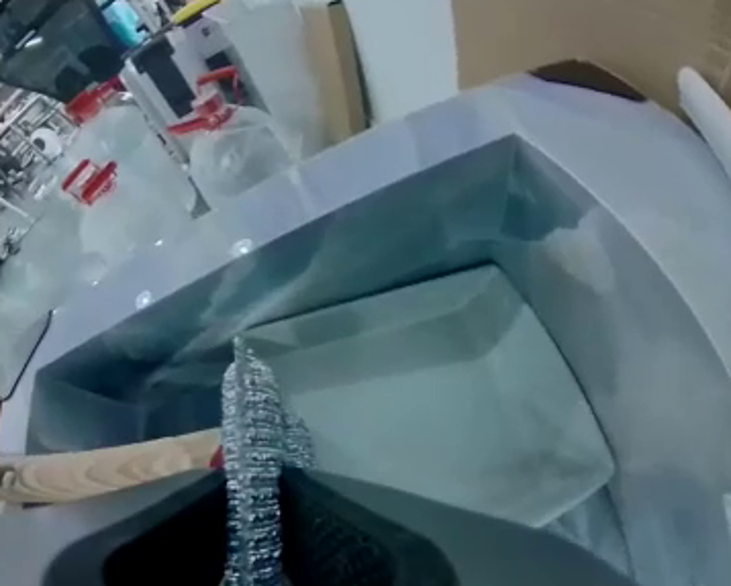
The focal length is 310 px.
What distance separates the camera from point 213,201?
62.6 cm

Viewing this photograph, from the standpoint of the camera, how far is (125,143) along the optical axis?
73.1 centimetres

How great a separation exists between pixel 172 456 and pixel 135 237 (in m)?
0.666

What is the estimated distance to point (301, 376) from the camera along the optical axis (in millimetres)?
206

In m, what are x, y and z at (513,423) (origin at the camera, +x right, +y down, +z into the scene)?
(0.101, 0.082, 0.198)

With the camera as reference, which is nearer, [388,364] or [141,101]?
[388,364]

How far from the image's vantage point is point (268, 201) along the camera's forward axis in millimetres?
161

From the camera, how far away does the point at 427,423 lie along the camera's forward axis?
19.9 cm

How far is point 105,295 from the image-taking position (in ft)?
0.491

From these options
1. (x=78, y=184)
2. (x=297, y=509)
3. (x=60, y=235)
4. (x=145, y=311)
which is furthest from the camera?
(x=60, y=235)

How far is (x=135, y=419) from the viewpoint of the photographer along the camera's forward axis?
0.677ft

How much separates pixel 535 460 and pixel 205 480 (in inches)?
7.62

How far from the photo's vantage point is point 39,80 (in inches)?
26.54

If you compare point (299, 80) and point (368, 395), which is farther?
point (299, 80)

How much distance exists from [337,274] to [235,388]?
107 mm

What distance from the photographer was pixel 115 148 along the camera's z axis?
709 millimetres

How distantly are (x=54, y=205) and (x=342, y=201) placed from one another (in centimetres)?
309.0

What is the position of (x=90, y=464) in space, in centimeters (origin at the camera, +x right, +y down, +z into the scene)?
(-13.6, 9.0, 10.2)

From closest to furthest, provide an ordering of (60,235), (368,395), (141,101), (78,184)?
(368,395) → (78,184) → (141,101) → (60,235)

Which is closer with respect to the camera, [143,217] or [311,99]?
[143,217]

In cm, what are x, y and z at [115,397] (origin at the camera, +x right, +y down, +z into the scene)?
(-20.1, 8.6, 18.9)

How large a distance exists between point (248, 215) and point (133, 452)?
145 millimetres

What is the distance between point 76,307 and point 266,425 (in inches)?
6.96
